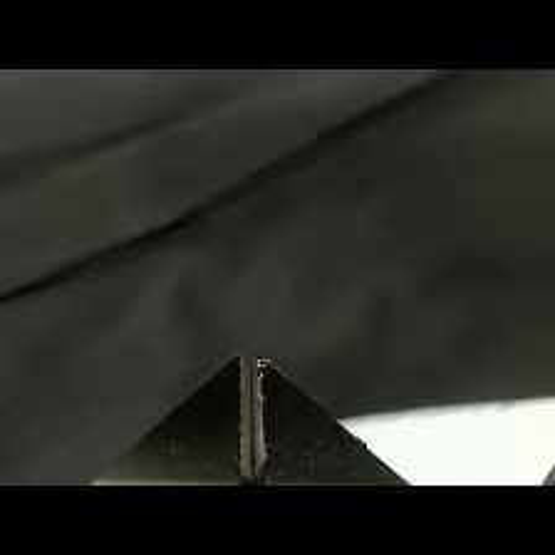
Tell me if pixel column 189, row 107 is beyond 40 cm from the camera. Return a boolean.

false

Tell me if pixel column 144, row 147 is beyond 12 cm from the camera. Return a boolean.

true

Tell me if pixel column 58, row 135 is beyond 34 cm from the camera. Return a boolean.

false

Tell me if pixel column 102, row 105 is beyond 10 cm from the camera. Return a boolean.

true

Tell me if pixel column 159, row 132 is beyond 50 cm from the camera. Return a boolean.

false

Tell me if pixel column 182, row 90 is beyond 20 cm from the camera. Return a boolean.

true

